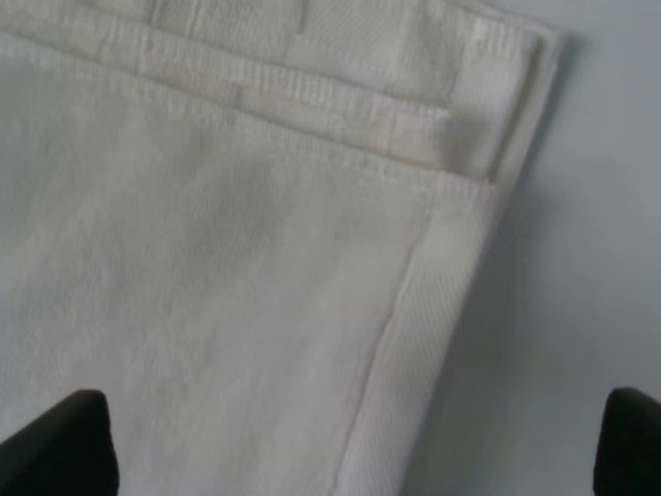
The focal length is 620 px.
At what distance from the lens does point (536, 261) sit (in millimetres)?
198

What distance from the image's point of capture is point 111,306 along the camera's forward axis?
20.8 cm

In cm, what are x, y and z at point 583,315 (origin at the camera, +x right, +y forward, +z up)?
(8.1, 20.1, -2.0)

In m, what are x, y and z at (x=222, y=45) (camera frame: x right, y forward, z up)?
(-0.032, 0.191, 0.063)

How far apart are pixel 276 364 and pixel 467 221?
0.257 ft

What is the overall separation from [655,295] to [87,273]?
0.183 meters

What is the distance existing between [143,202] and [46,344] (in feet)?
0.197

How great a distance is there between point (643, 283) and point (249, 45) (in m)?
0.143

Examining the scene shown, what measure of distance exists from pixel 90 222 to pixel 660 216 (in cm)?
18.0

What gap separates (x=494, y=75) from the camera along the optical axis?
18.8 centimetres

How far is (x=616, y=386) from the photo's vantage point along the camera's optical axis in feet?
0.671

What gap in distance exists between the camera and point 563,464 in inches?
8.30

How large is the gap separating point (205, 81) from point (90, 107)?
0.038 m

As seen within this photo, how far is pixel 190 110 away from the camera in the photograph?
0.195 meters

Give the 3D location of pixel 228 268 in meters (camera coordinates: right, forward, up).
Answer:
(-0.033, 0.204, -0.005)

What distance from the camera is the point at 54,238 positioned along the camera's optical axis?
205mm

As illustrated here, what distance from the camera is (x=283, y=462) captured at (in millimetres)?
213

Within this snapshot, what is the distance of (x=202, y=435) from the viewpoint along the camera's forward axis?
0.215 metres
